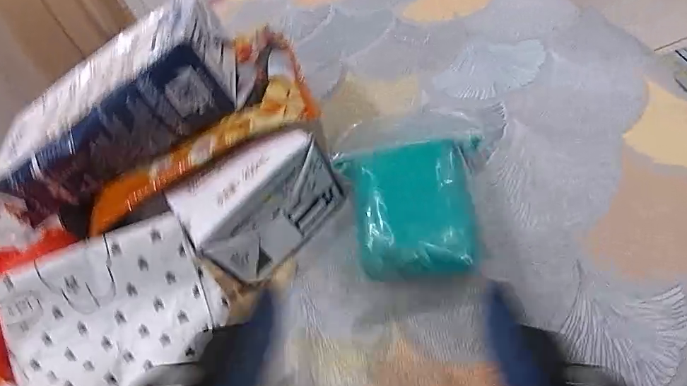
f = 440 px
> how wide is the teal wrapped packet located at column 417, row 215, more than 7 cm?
no
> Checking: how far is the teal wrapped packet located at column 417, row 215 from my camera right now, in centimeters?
13.1 cm
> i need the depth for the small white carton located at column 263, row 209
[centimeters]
15.0 cm
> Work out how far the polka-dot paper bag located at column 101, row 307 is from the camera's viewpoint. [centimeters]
12.1 cm
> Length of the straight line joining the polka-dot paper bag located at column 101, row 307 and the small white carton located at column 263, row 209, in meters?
0.069 m
